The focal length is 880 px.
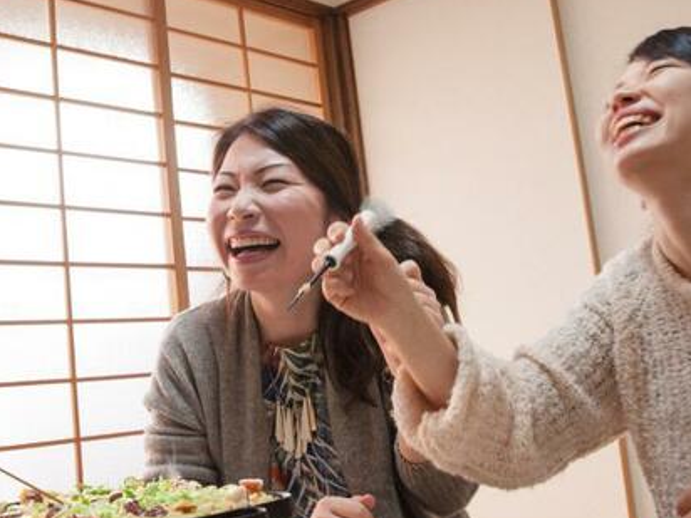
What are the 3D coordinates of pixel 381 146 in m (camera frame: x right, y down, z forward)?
(0.19, -0.63, 5.00)

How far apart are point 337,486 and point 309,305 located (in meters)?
0.41

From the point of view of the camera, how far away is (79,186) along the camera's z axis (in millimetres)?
3706

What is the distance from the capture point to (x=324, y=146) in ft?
6.96

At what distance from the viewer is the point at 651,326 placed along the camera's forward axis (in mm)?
1602

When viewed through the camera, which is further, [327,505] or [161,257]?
[161,257]

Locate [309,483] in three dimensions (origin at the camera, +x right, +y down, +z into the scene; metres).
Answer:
(-0.08, 0.46, 1.85)

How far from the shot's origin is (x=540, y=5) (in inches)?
170

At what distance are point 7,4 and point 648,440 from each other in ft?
10.1

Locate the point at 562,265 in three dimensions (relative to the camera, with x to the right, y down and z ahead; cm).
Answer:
(98, 3, 426)

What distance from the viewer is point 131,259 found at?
12.8ft

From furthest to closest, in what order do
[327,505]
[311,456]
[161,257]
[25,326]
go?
[161,257], [25,326], [311,456], [327,505]

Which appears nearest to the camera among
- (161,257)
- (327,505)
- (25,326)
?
(327,505)

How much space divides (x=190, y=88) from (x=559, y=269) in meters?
1.97

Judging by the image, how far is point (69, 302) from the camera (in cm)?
359

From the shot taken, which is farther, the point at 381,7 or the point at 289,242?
the point at 381,7

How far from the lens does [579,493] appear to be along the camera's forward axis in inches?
164

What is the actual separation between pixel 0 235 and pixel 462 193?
2.34m

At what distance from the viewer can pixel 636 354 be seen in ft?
5.28

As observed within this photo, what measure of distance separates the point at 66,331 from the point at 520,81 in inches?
97.0

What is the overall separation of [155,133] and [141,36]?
0.48 meters

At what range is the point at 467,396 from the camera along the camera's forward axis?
1.45 meters

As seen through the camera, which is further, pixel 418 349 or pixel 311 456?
pixel 311 456
